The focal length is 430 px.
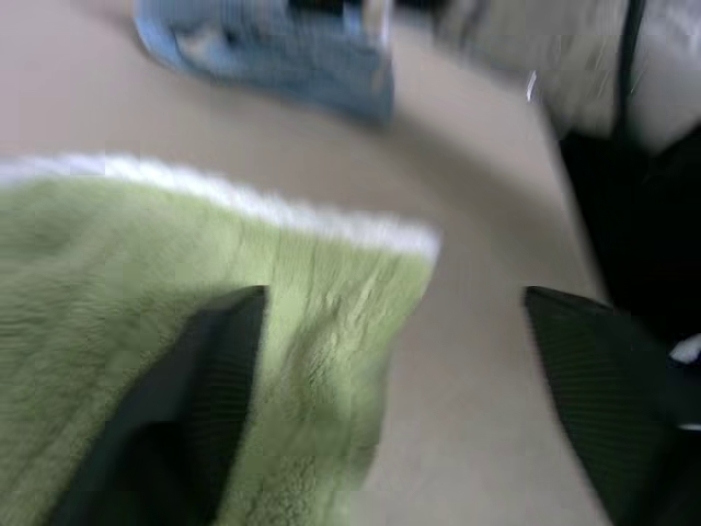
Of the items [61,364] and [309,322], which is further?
[309,322]

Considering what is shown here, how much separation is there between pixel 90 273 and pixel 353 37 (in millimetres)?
212

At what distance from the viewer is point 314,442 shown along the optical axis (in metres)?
0.10

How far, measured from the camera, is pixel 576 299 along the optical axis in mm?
86

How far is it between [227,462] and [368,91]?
25.0 cm

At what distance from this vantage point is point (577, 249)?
0.28 meters

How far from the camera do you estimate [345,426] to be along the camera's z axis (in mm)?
103

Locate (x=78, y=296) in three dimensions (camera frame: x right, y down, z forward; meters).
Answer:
(-0.060, 0.007, 0.094)

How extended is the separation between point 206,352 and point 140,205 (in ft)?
0.26

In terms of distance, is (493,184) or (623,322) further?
(493,184)

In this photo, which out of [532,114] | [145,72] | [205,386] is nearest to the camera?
[205,386]

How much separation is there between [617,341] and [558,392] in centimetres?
2.1

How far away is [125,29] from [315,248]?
0.667 ft

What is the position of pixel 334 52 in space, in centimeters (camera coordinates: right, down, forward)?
(-0.9, -12.7, 25.5)

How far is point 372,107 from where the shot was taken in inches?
11.14

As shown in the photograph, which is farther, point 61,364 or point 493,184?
point 493,184

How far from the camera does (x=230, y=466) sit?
2.92 inches

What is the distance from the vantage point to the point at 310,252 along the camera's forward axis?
142 millimetres

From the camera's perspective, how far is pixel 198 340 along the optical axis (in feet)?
0.23

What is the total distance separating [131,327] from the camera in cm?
9.5

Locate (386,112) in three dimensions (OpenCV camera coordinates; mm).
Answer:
(24, -103, 290)

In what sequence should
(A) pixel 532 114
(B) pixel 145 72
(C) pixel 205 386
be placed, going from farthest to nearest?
(A) pixel 532 114 → (B) pixel 145 72 → (C) pixel 205 386

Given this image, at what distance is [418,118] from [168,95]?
0.555ft
